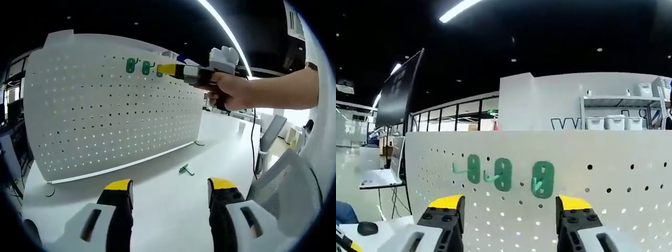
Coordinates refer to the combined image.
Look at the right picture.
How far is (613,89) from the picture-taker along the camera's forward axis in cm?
197.7

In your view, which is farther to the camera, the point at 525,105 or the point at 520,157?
the point at 525,105

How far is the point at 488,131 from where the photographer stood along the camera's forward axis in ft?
0.627

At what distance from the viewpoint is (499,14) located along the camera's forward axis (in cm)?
156.1

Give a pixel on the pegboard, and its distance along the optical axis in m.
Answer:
(619, 194), 0.097 m

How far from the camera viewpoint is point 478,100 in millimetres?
4120

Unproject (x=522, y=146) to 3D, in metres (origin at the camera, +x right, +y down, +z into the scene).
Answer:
(0.021, 0.024, 0.163)

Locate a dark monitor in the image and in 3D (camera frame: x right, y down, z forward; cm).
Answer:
[401,89], at (-49.6, -18.5, 52.5)

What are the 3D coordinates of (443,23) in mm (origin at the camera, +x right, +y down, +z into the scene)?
(-863, -1465, 1454)

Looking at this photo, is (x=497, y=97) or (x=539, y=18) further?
(x=497, y=97)

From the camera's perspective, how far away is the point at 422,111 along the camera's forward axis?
5.427 m

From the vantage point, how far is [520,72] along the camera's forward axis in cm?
292.3

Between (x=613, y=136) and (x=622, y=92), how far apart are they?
2.829 metres

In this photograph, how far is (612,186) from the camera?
10.3cm

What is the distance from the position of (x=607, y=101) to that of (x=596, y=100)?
218mm

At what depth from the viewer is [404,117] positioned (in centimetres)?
46.6

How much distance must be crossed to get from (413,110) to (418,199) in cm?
643.5

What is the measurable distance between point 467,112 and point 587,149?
437.7 cm

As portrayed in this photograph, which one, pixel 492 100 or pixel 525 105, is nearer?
pixel 525 105
